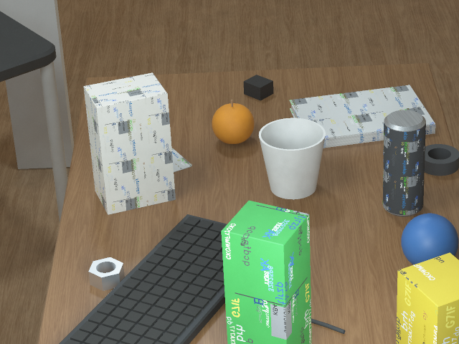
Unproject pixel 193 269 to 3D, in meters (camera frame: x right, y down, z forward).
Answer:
(-0.044, 0.119, 1.686)

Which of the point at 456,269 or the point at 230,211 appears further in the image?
the point at 230,211

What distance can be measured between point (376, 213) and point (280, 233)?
409mm

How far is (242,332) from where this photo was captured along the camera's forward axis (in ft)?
4.89

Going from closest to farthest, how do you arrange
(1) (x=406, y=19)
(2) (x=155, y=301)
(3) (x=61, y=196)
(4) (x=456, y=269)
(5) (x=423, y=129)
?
1. (4) (x=456, y=269)
2. (2) (x=155, y=301)
3. (5) (x=423, y=129)
4. (3) (x=61, y=196)
5. (1) (x=406, y=19)

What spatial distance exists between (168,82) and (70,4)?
1913 millimetres

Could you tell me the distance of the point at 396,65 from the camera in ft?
7.14

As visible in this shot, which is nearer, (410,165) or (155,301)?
(155,301)

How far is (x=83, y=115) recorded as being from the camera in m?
2.08

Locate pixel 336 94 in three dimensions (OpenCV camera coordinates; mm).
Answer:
(160, -117, 2070)

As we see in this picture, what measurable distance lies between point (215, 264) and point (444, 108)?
177.3 centimetres

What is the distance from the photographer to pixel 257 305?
146.2 cm

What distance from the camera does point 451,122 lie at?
3298 mm

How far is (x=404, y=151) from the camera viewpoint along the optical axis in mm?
1743

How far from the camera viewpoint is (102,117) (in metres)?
1.76

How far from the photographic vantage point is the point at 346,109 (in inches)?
79.80

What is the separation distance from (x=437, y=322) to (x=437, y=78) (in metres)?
2.12
